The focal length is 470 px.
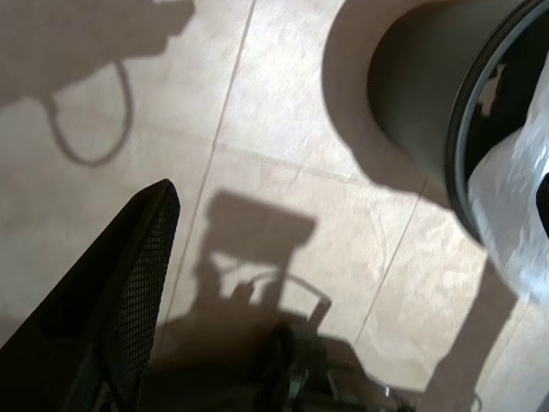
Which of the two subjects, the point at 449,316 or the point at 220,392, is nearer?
the point at 220,392

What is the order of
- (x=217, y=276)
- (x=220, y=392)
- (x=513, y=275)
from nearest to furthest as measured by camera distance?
(x=513, y=275) < (x=220, y=392) < (x=217, y=276)

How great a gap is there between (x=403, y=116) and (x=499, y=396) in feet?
2.200

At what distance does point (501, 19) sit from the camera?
1.068 feet

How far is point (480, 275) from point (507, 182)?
1.527 ft

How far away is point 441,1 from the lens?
0.513m

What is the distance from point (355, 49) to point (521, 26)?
0.897 feet

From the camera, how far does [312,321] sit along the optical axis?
0.714 m

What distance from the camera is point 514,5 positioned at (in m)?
0.325

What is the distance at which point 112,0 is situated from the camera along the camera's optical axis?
516 mm

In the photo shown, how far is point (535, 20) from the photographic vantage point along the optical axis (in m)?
0.326

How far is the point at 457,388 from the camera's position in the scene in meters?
0.827

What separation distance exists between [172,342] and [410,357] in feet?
1.284

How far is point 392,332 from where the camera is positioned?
750 millimetres

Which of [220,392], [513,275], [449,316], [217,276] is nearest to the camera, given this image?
[513,275]

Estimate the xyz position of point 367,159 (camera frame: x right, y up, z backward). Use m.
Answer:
(0.126, 0.063, -0.626)

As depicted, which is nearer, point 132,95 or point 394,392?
point 132,95

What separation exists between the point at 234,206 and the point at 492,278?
44.1 centimetres

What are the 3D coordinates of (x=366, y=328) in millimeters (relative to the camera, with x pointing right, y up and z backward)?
(148, -196, -738)

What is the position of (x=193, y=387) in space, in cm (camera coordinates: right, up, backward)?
(-10.5, -23.8, -62.4)

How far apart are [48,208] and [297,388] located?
1.190 ft

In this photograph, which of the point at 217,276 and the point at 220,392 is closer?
the point at 220,392

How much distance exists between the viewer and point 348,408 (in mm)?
541
